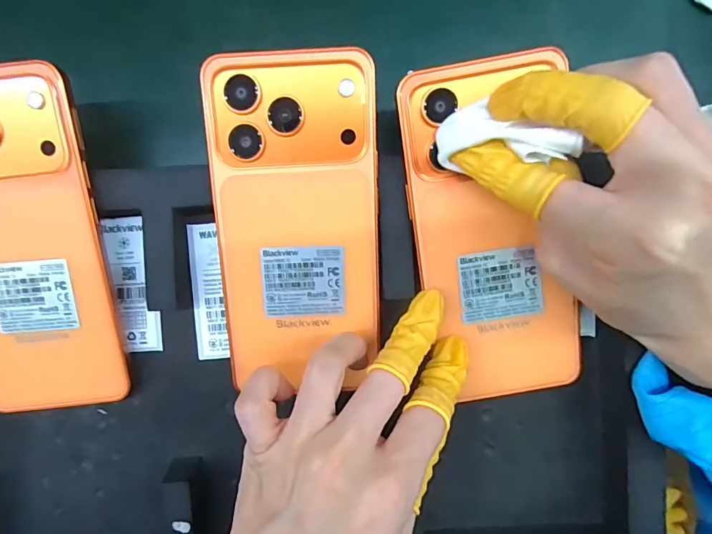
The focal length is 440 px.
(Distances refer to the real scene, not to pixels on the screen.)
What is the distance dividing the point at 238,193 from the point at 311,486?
128 mm

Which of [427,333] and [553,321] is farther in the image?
[553,321]

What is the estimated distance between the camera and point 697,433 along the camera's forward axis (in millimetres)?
203

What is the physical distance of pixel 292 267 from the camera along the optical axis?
0.694 feet

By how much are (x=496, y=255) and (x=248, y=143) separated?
12.8 cm

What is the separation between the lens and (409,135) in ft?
0.66

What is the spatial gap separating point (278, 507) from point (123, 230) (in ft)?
0.52

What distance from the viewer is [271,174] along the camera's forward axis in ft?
0.66

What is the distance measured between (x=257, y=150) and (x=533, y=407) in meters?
0.20

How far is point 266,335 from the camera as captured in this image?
8.55 inches

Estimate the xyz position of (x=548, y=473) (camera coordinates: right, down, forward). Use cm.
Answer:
(10.5, 11.4, 25.2)

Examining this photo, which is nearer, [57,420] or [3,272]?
[3,272]

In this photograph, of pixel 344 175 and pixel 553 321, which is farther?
pixel 553 321

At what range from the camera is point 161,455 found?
9.13 inches

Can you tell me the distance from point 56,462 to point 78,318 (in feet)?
0.30

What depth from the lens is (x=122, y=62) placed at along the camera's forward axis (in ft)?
0.77

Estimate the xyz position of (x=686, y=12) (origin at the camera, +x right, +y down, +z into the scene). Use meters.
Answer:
(0.179, -0.139, 0.256)

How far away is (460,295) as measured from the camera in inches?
8.76

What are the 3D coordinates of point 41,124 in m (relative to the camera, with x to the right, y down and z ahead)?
(-0.139, -0.063, 0.184)

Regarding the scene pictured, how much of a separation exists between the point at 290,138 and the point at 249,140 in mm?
18

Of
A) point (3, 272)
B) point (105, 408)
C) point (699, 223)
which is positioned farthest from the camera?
point (105, 408)

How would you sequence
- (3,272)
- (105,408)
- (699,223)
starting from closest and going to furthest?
1. (699,223)
2. (3,272)
3. (105,408)

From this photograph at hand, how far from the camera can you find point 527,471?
0.824 feet
